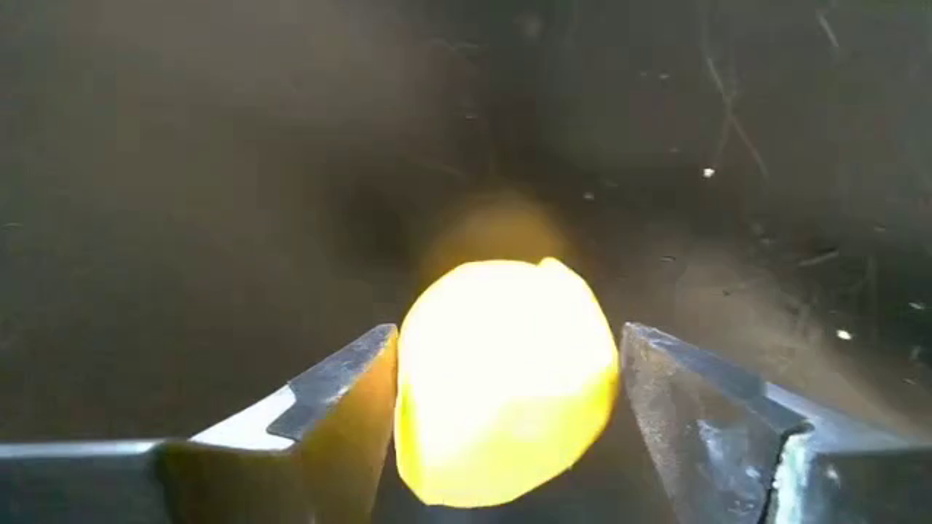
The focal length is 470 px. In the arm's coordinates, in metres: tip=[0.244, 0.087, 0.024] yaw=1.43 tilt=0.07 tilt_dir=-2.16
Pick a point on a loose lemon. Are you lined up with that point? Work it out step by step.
Loose lemon: at (501, 380)
Where the gripper would land: (520, 344)
Gap right in the image ≈ -0.004 m
Gap up in the image ≈ -0.004 m
Image right, in the arm's axes = (cos(yaw), sin(yaw)) = (cos(1.43), sin(1.43)) = (0.140, 0.990)
Image up, in the arm's axes = (-sin(yaw), cos(yaw)) = (-0.990, 0.140)
Move = gap right × image right + gap up × image up = -0.004 × (0.140, 0.990) + (-0.004) × (-0.990, 0.140) = (0.003, -0.005) m
Target = tip + move = (0.244, 0.087) + (0.003, -0.005) = (0.247, 0.082) m
Length of the move = √(0.003² + (-0.005)²) = 0.006 m
Lined up (within 0.02 m)? 0.006 < 0.02, so yes
